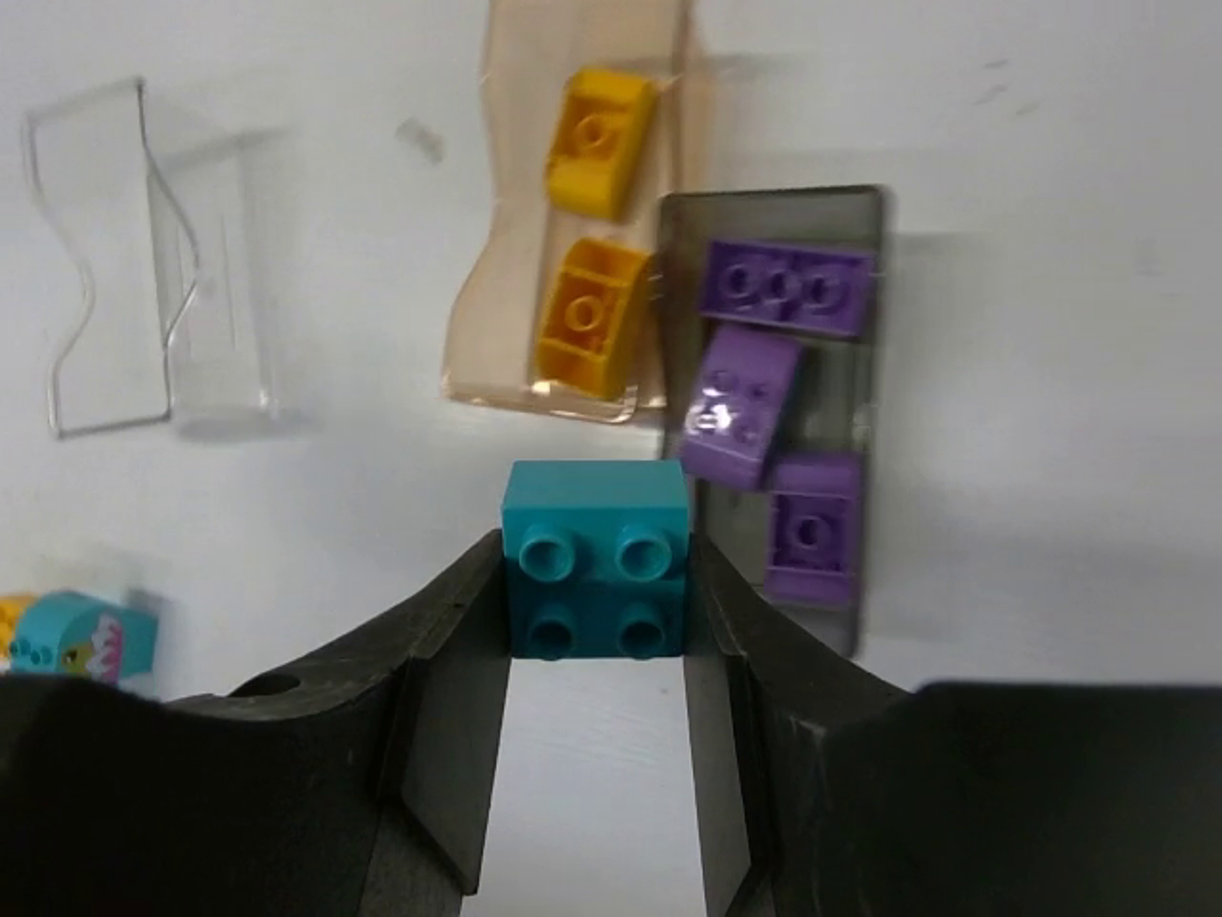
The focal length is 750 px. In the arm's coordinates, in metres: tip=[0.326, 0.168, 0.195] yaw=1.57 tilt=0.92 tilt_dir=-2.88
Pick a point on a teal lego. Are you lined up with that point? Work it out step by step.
Teal lego: pixel (596, 530)
Going straight down, the gripper lands at: (598, 549)
Error right in the image: about 0.007 m
Error up in the image: about 0.005 m
Image right, in the arm's axes = (cos(yaw), sin(yaw)) = (cos(1.57), sin(1.57)) = (0.001, 1.000)
Image up, in the arm's axes = (-sin(yaw), cos(yaw)) = (-1.000, 0.001)
Move = error right * image right + error up * image up = 0.007 * (0.001, 1.000) + 0.005 * (-1.000, 0.001) = (-0.005, 0.007) m
Goal = tip + move = (0.326, 0.168) + (-0.005, 0.007) = (0.321, 0.175) m
Distance to move = sqrt((-0.005)^2 + 0.007^2) = 0.009 m
Lined up (within 0.02 m)? 0.009 < 0.02, so yes
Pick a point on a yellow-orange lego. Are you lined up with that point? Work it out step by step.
Yellow-orange lego: pixel (608, 104)
Going straight down, the gripper lands at: (598, 549)
Error right in the image: about -0.058 m
Error up in the image: about 0.168 m
Image right, in the arm's axes = (cos(yaw), sin(yaw)) = (cos(1.57), sin(1.57)) = (0.001, 1.000)
Image up, in the arm's axes = (-sin(yaw), cos(yaw)) = (-1.000, 0.001)
Move = error right * image right + error up * image up = -0.058 * (0.001, 1.000) + 0.168 * (-1.000, 0.001) = (-0.168, -0.058) m
Goal = tip + move = (0.326, 0.168) + (-0.168, -0.058) = (0.158, 0.110) m
Distance to move = sqrt((-0.168)^2 + (-0.058)^2) = 0.178 m
Lined up (within 0.02 m)? 0.178 >= 0.02, so no
